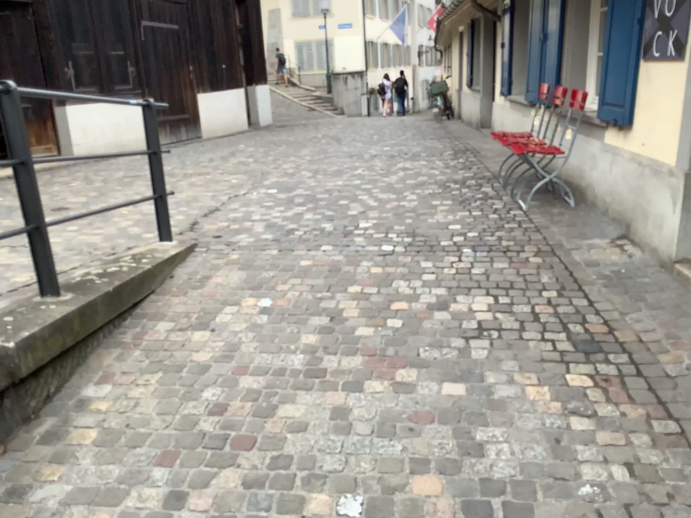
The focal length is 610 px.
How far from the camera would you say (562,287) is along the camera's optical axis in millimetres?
3439

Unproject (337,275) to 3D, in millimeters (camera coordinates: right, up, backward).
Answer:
(-46, -102, -3793)

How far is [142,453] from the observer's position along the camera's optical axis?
2.22 m

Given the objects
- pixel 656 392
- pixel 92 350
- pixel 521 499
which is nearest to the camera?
pixel 521 499

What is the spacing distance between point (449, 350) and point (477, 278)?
0.92 m

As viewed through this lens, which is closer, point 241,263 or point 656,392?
point 656,392

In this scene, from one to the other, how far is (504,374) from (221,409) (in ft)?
3.93

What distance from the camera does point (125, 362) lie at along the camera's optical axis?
9.37 feet

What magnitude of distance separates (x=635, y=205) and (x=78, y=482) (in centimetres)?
340

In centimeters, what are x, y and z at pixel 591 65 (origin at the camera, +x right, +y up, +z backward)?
(183, 144, -453)

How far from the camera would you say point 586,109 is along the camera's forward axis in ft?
15.3

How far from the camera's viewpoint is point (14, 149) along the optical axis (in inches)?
106

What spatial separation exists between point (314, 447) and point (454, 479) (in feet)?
1.69

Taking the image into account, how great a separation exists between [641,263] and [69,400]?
315 centimetres

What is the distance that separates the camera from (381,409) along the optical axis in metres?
2.42

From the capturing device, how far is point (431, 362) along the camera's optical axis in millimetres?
2740

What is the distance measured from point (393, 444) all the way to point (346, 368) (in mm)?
565

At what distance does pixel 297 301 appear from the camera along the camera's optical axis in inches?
135

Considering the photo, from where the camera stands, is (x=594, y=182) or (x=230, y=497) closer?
(x=230, y=497)

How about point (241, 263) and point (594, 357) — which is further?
point (241, 263)

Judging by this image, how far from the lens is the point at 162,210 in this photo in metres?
4.29

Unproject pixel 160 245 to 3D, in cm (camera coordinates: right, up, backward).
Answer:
(-126, 9, -415)

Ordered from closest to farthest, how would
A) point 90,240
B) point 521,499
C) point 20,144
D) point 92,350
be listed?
point 521,499
point 20,144
point 92,350
point 90,240
